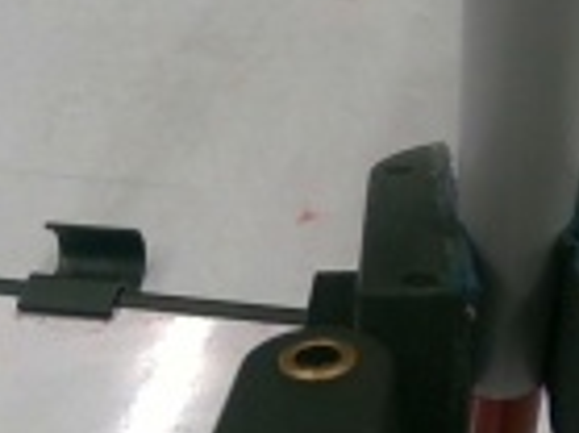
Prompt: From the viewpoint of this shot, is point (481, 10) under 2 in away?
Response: No.

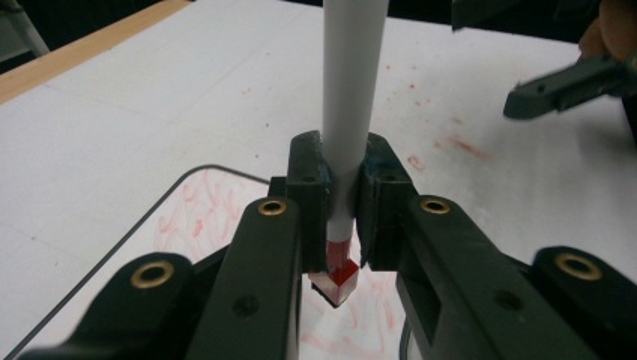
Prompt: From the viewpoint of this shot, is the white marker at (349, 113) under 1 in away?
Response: No.

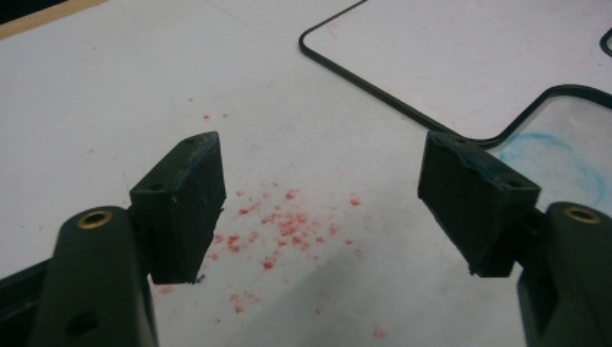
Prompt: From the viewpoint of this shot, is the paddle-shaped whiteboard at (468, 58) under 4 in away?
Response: No.

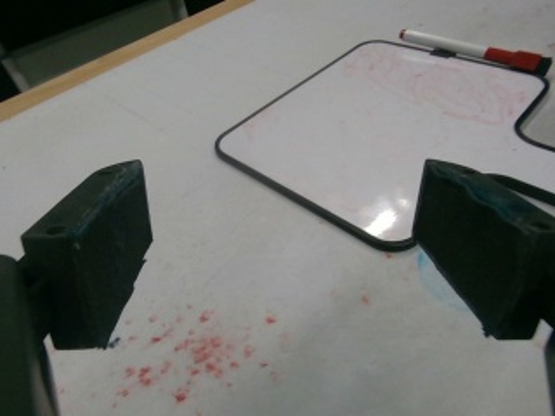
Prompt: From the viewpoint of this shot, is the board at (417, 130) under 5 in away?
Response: No.

